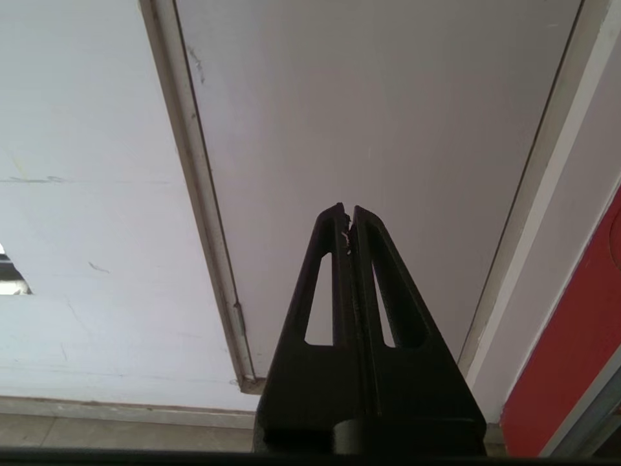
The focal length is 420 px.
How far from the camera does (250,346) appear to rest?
1009mm

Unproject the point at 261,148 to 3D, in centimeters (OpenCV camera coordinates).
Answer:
(-7.7, -13.3, 66.2)

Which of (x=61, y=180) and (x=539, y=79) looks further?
(x=61, y=180)

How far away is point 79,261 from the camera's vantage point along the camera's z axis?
0.823m

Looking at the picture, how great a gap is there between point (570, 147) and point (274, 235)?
486mm

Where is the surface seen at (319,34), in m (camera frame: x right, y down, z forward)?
(0.012, -0.258, 0.547)

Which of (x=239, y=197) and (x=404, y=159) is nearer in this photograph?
(x=404, y=159)

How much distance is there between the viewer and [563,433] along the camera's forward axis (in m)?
0.742

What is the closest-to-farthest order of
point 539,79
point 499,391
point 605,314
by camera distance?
point 539,79, point 605,314, point 499,391

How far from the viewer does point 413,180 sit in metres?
0.675

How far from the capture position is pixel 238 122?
636 mm

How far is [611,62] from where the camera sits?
512mm

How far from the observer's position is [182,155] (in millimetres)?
653

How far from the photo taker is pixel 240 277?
85.5 cm

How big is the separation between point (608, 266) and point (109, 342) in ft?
3.341

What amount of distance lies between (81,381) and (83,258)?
51.0cm

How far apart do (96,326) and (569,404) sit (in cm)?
97.3

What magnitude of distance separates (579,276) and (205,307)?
0.701 meters

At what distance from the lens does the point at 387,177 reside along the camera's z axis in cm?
67.5

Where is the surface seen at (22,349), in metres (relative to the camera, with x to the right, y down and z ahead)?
(-0.726, 0.295, 1.052)

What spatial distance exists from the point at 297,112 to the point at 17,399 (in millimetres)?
1234

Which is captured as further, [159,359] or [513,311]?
[159,359]

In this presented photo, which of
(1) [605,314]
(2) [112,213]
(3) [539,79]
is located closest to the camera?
(3) [539,79]
